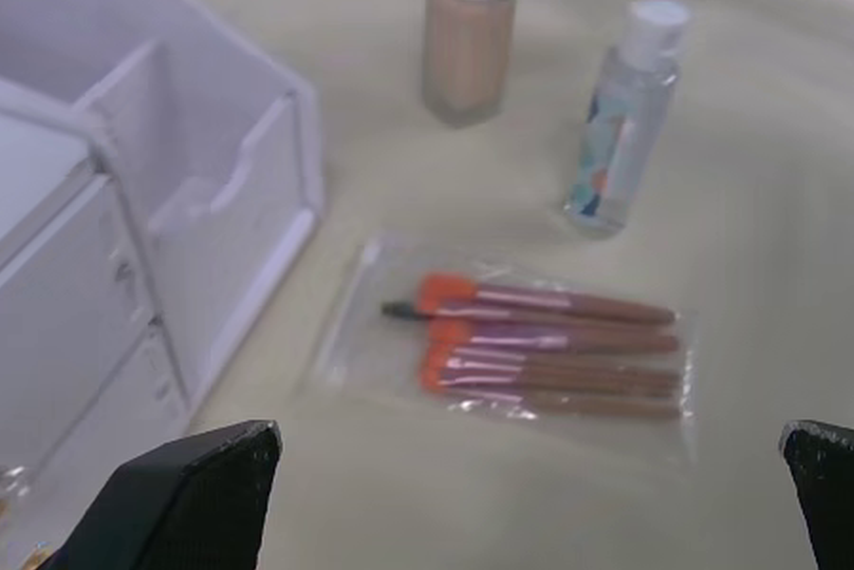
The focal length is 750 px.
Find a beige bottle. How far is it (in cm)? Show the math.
Location: (469, 8)
Edges: (425, 26), (511, 31)
Apparent size = sqrt((511 - 425)**2 + (31 - 26)**2) = 86 px
True size ~ 4.3 cm
Distance from the camera = focal length * true size / apparent size = 750 * 4.3 / 86 = 37.5 cm
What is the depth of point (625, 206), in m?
0.344
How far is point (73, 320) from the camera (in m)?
0.181
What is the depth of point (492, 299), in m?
0.327
